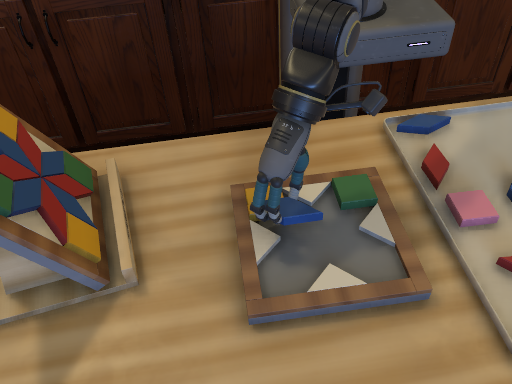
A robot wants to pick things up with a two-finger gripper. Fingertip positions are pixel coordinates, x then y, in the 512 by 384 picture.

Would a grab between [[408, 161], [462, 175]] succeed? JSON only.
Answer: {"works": true}

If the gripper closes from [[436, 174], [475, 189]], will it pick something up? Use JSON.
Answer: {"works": false, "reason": "finger_hits_object"}

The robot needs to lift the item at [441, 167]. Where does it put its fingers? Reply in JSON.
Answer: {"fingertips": [[415, 161], [453, 174]]}

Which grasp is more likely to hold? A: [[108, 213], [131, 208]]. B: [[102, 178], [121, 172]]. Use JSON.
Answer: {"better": "A", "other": "off_balance"}

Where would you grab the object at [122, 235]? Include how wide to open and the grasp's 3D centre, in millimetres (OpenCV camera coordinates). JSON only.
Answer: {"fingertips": [[108, 221], [134, 214]], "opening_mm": 36, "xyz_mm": [-189, 37, 666]}

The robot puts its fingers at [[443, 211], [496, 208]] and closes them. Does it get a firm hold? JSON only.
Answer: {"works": true}

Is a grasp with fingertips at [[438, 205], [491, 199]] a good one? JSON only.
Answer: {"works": true}

